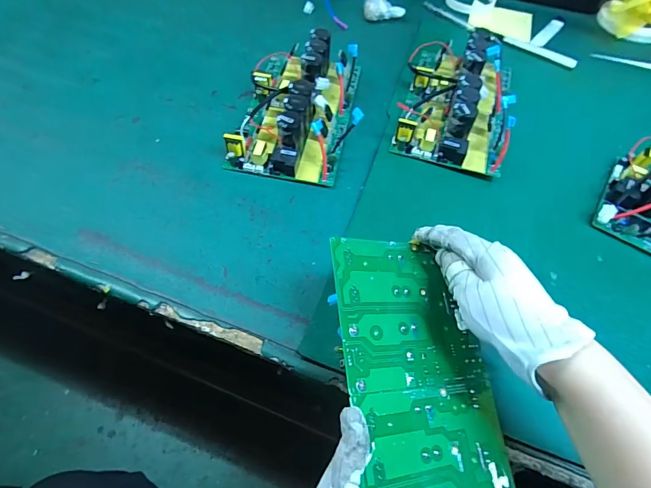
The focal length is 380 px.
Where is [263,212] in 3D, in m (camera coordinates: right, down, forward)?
(-0.072, -0.037, 0.444)

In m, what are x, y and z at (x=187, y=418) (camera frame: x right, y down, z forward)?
(-0.351, 0.445, 0.967)

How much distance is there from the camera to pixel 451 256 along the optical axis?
31.5cm

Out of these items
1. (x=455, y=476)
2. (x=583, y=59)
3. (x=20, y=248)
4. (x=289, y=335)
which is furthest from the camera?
(x=583, y=59)

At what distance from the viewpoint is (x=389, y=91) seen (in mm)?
572

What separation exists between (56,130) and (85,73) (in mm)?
118

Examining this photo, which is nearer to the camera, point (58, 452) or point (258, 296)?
point (258, 296)

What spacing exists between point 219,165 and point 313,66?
0.608 ft

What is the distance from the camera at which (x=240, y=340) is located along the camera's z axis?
0.365m

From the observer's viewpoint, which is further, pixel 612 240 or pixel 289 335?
pixel 612 240

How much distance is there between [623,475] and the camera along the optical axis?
0.237m

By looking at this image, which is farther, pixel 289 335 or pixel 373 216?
pixel 373 216

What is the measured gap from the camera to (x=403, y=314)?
1.030 feet

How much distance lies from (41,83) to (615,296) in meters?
0.785

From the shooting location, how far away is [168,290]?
1.255 feet

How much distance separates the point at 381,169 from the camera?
0.481 m

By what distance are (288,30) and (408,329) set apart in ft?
1.805

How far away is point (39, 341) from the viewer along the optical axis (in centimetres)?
103.0

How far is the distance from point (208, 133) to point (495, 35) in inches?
20.34

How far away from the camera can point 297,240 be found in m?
0.425

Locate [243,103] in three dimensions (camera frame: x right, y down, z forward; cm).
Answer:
(-11.7, -20.0, 54.1)

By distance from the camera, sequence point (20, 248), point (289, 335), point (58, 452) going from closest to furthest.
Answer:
point (289, 335) < point (20, 248) < point (58, 452)

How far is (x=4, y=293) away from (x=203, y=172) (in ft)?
3.050
